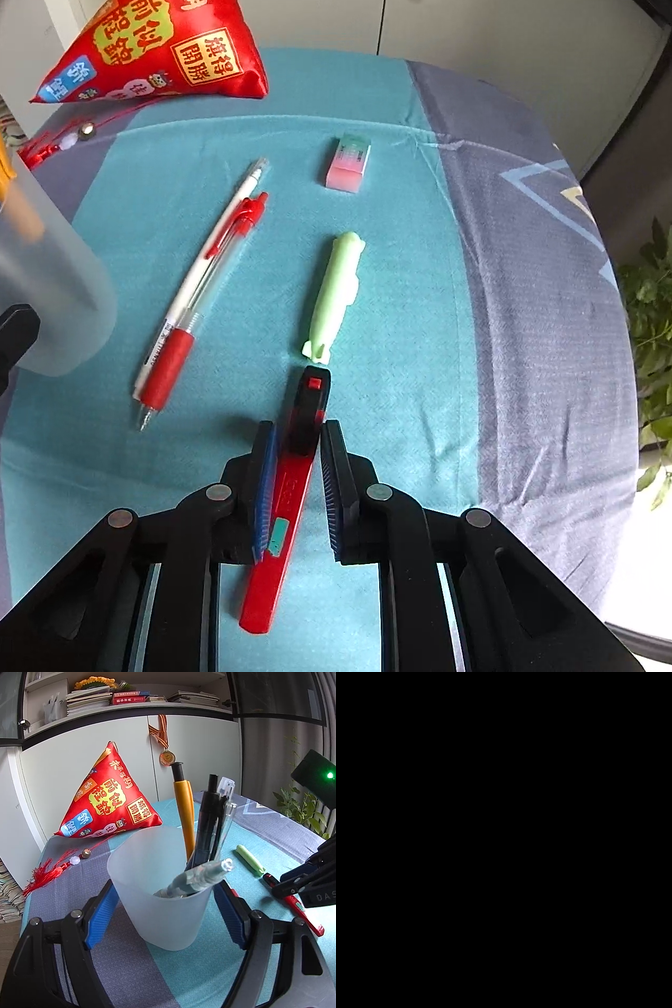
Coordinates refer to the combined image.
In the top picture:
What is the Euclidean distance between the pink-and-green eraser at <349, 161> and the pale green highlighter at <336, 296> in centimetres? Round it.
around 9 cm
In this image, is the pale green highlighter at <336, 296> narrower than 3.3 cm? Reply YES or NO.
YES
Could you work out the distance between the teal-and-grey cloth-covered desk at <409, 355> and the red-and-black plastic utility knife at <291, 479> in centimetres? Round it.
around 7 cm
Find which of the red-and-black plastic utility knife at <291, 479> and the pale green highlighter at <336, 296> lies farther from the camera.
the pale green highlighter
